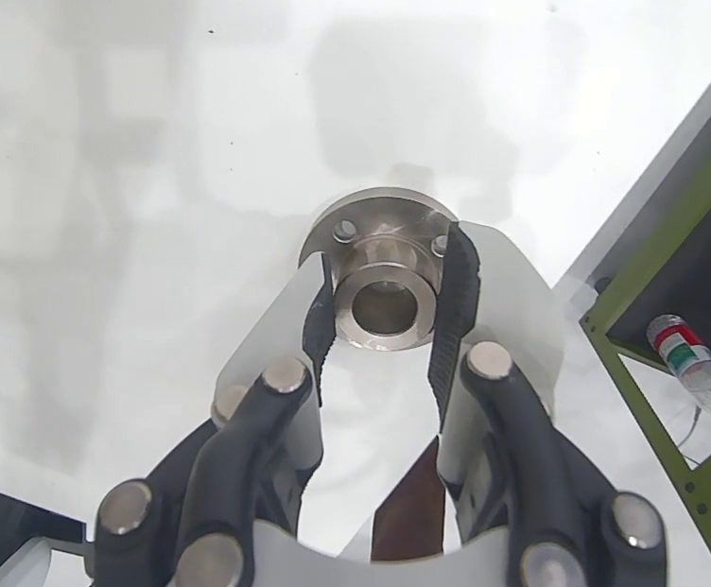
From the camera's viewpoint, is the spot at pixel 471,273 closer in than the plastic bottle at 697,366?
A) Yes
B) No
A
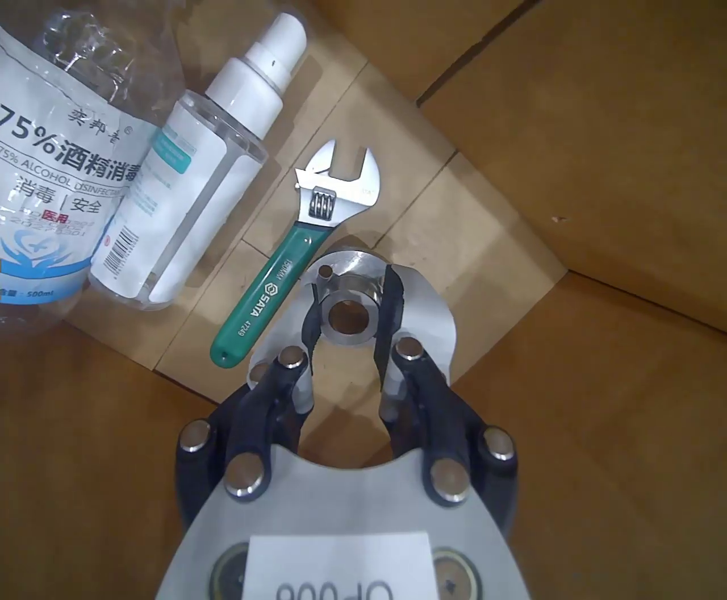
From the camera's viewpoint, is the flanged steel bushing at 348,267 closer in than the green-handled adjustable wrench at 295,251?
A) No
B) Yes
B
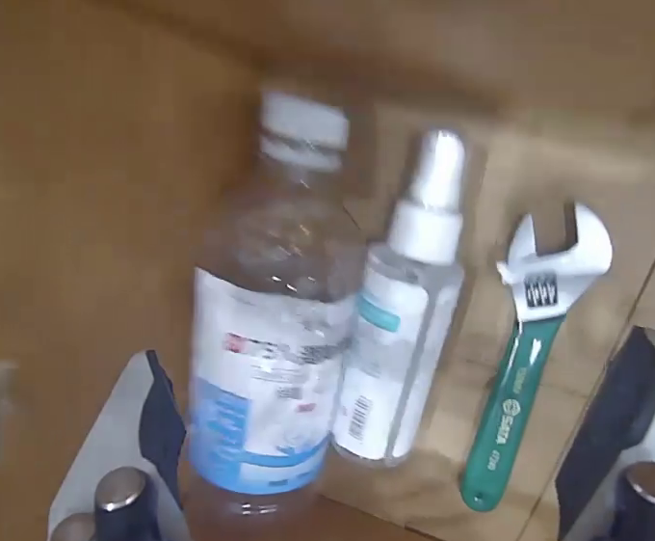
From the camera's viewpoint, is the spot at pixel 441,202 closer in than the spot at pixel 549,435?
A) No
B) Yes
B
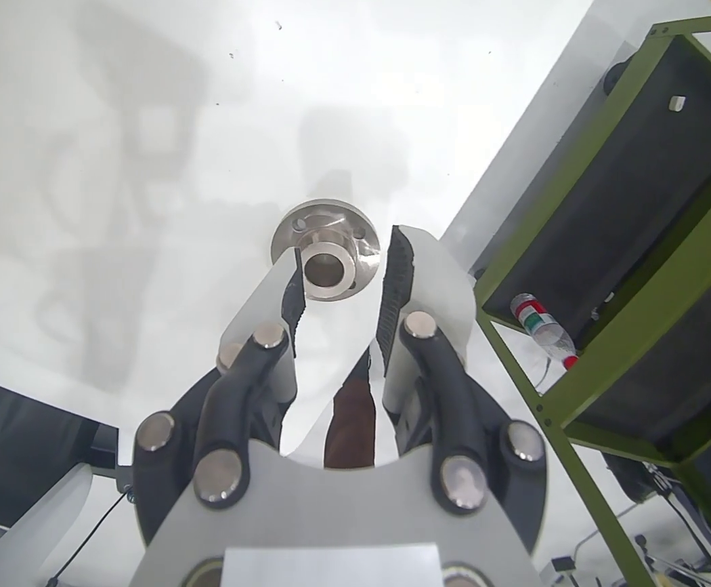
From the camera's viewpoint, is the spot at pixel 11,442 closer in than the spot at pixel 613,314?
A) No
B) Yes
B
